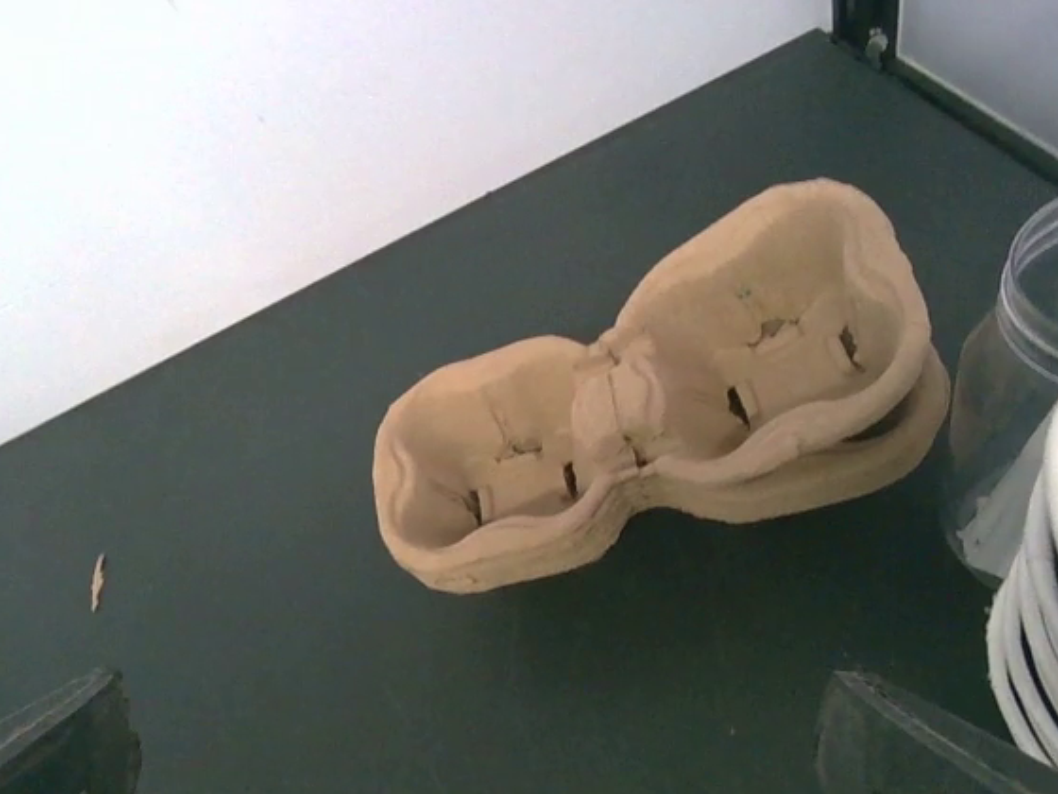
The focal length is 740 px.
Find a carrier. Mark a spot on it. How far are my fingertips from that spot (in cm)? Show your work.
Where the fingertips would meet: at (476, 713), depth ≈ 9.6 cm
Carrier: at (652, 426), depth ≈ 27.3 cm
Ahead = object depth - fingertip depth = 27.3 - 9.6 = 17.7 cm
Right of the fingertips ≈ 7.0 cm
Down from the fingertips ≈ -4.4 cm
Straight-line distance = √(ahead² + right² + down²) = √(17.7² + 7.0² + (-4.4)²) = 19.5 cm
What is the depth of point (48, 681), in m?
0.422
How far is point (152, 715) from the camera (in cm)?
37.6
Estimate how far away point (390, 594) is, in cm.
36.0
